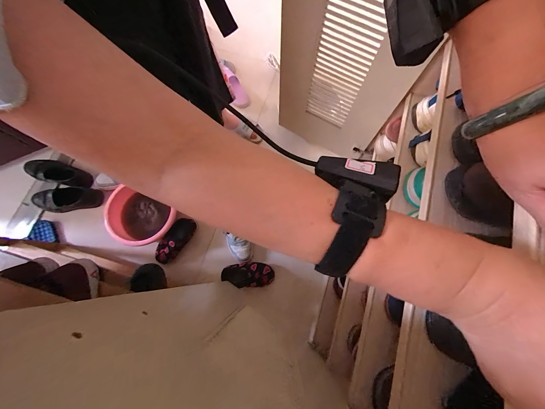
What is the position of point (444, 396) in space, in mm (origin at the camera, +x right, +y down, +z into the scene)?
(208, 232, 294)

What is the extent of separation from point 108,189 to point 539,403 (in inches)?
46.98

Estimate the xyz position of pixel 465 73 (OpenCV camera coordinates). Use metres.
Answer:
(0.157, -0.106, 0.197)

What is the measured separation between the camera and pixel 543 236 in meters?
0.198

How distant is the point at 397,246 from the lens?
0.529 feet

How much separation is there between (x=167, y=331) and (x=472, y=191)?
2.394 ft

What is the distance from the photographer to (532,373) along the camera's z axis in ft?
0.461

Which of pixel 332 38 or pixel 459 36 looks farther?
pixel 332 38

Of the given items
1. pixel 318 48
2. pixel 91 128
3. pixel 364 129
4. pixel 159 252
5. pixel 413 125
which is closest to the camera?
pixel 91 128

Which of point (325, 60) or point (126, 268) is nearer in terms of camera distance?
point (325, 60)

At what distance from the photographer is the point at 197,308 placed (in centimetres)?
77.3

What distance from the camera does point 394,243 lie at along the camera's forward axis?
0.533 feet

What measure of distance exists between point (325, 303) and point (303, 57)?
2.503 feet

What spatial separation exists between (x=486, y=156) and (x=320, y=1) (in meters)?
0.525

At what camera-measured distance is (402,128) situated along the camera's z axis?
0.589 m

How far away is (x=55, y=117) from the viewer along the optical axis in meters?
0.136

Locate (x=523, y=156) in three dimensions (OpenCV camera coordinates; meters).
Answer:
(0.190, -0.036, 0.184)

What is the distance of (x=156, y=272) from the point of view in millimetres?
704

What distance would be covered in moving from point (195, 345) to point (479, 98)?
804 millimetres

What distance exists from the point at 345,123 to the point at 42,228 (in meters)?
1.221

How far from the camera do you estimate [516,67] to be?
17.3 centimetres

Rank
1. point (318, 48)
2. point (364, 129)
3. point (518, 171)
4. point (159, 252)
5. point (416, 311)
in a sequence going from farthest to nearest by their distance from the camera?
point (159, 252), point (364, 129), point (318, 48), point (416, 311), point (518, 171)

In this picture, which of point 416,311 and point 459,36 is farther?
point 416,311
